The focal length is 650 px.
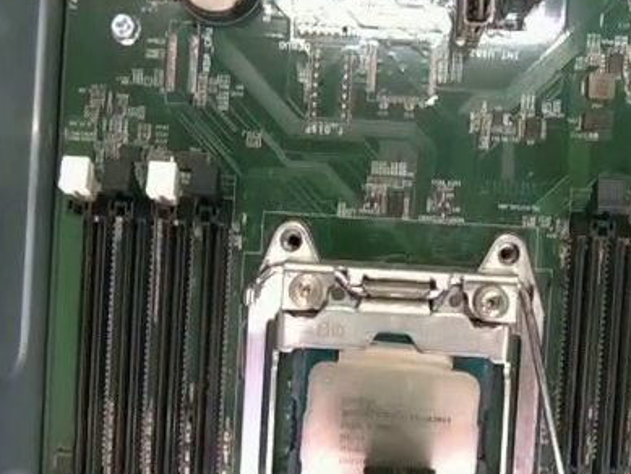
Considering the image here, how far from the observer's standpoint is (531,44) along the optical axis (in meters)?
0.16

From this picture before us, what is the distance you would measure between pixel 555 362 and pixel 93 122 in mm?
134

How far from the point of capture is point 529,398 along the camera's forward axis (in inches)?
6.31

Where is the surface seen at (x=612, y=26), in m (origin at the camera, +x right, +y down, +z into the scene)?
(0.077, -0.054, 0.161)

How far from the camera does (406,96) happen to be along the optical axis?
0.542 ft

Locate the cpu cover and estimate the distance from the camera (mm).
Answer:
(391, 304), 159 mm

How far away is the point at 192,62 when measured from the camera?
170 millimetres

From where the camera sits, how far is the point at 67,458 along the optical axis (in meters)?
0.17

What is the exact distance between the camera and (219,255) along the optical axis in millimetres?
167

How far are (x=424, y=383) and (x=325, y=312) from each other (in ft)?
0.10

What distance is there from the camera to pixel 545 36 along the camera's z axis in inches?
6.40

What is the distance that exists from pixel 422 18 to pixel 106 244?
0.10 metres

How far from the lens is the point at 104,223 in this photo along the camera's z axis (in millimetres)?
166

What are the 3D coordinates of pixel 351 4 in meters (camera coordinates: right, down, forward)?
(0.009, -0.060, 0.167)
